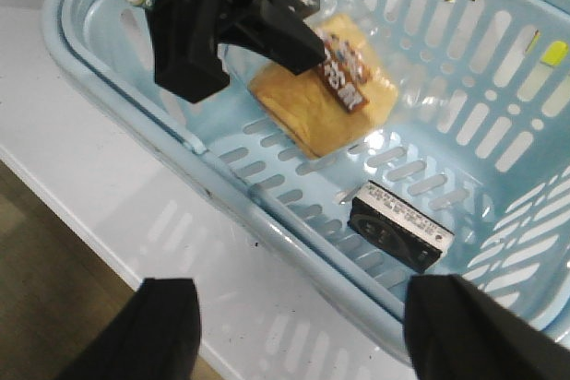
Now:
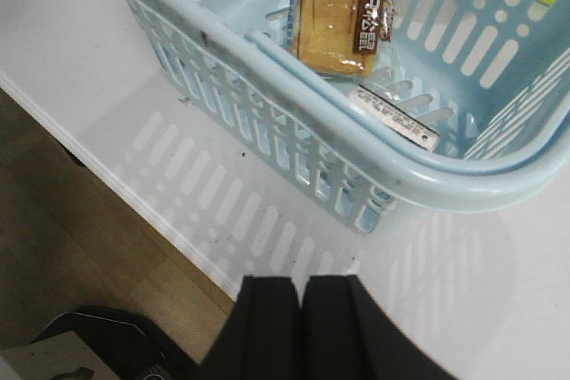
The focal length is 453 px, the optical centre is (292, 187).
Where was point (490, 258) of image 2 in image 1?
hidden
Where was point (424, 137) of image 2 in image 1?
[438, 238]
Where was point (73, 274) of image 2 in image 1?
[98, 317]
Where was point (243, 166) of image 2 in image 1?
[257, 257]
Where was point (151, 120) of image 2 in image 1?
[166, 210]
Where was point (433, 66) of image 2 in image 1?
[446, 147]
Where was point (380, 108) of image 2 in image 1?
[392, 205]
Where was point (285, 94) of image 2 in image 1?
[289, 255]
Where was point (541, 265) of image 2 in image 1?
hidden
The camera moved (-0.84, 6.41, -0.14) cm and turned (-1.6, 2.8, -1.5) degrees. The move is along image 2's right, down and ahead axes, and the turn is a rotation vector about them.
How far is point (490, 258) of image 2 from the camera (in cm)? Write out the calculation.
In image 1: hidden, so can't triangulate
Estimated depth ≈ 36.1 cm
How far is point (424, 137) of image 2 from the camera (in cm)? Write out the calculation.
In image 1: (438, 238)
Lens distortion: small
Without the rotation = (438, 238) rotated by (1.6, -2.8, 1.5) degrees = (412, 228)
Shift in y = 228 − 137 = 91 px
Pixels from centre = 228 − 187 = 41 px
Depth = (focal length × move down − pixels from centre × move ahead) ÷ shift = (453 × 6.41 − 41 × (-0.14)) ÷ 91 = (2903.73 − (-5.74)) ÷ 91 = 2909.47 ÷ 91 = 32.0 cm
